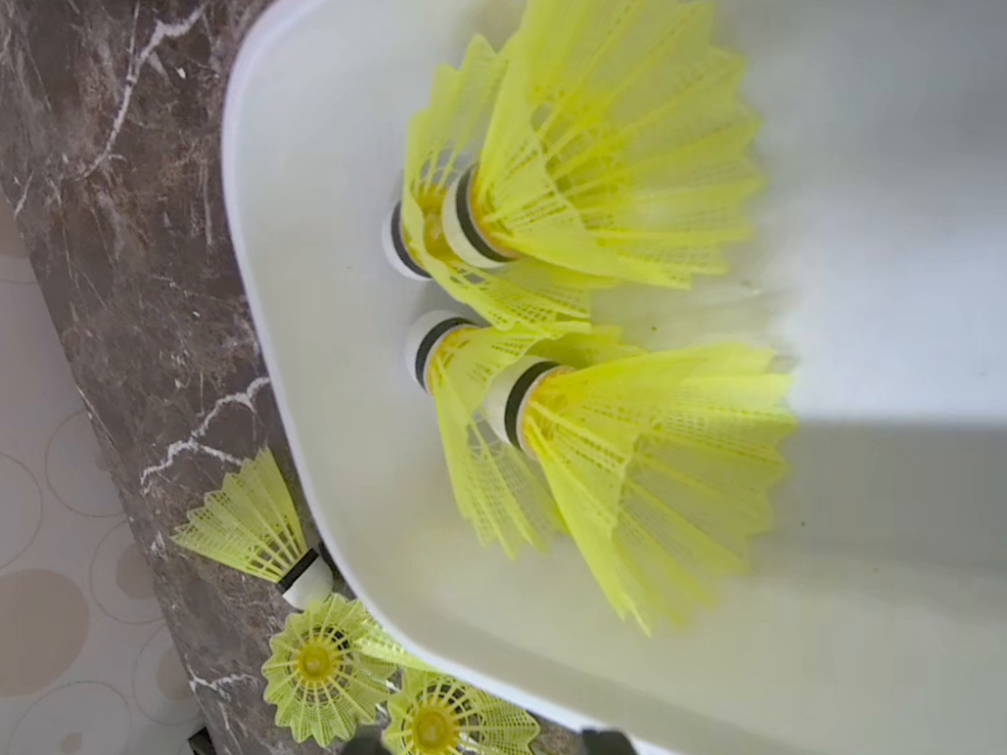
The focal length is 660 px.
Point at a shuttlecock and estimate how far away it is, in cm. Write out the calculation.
Position in the image: (244, 524)
Edges: (217, 490), (309, 603)
Apparent size = sqrt((309 - 217)**2 + (603 - 490)**2) = 146 px
True size ~ 7.3 cm
Depth = focal length * true size / apparent size = 660 * 7.3 / 146 = 33.0 cm
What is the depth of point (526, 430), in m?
0.175
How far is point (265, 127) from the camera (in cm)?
17.3
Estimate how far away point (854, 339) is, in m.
0.148
